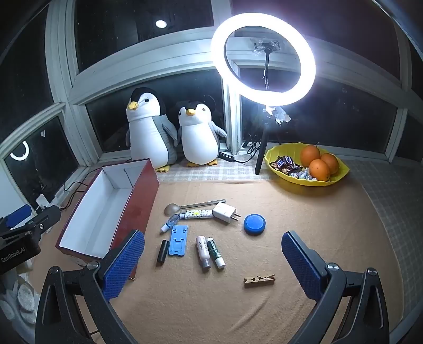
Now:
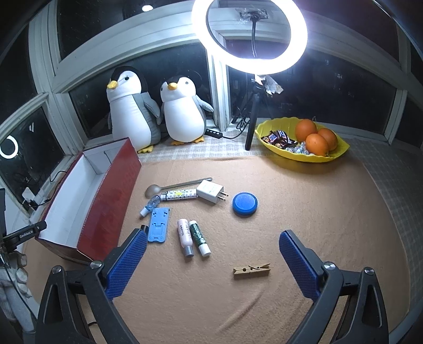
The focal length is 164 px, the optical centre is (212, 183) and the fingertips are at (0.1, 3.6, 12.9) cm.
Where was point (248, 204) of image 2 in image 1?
[257, 224]
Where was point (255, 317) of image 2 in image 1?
[261, 319]
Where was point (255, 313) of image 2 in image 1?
[261, 315]
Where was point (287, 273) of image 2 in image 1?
[289, 282]
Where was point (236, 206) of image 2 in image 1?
[247, 225]
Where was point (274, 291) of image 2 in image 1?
[278, 297]
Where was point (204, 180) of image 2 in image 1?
[219, 201]
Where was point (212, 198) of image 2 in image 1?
[226, 219]
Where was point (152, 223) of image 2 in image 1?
[172, 238]
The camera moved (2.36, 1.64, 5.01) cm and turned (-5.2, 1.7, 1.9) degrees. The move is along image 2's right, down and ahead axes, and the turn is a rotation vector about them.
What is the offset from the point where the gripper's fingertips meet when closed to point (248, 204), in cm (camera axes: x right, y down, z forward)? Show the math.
Same point in image 1: (257, 224)
Lens distortion: small
Without the rotation = (257, 224) rotated by (5.2, -1.7, -1.9) degrees = (252, 207)
Disparity in x = 252 - 248 = 4 px, too small to triangulate
Estimated depth ~ 31.3 cm
Right of the camera ~ 7.1 cm
Down from the camera ~ 4.1 cm
From the fingertips = (right, down, depth) - fingertips = (7.1, 4.1, 31.3) - (0.1, 3.6, 12.9) = (7.0, 0.5, 18.4) cm
Between the fingers? no
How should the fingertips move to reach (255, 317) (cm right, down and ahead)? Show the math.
Same point in image 1: (261, 319)
Lens distortion: too large to triangulate
Estimated depth ~ 18.0 cm
Right of the camera ~ 6.5 cm
Down from the camera ~ 20.2 cm
From the fingertips = (right, down, depth) - fingertips = (6.5, 20.2, 18.0) - (0.1, 3.6, 12.9) = (6.4, 16.6, 5.1) cm
Between the fingers? no
